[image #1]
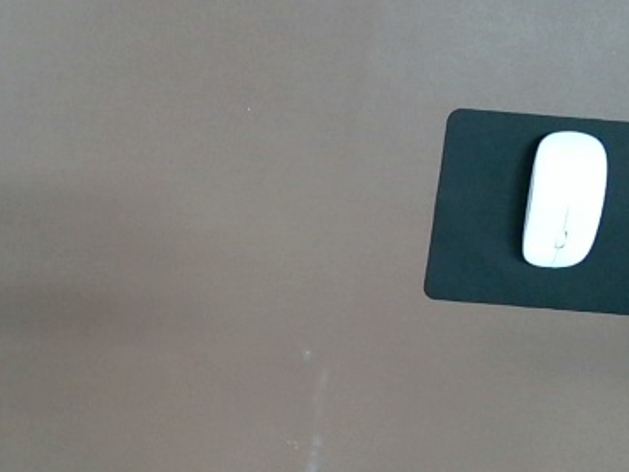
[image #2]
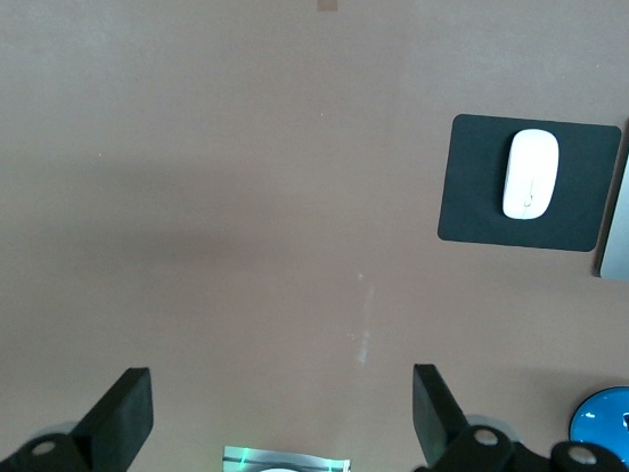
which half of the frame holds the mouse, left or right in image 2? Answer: right
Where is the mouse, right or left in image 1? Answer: right
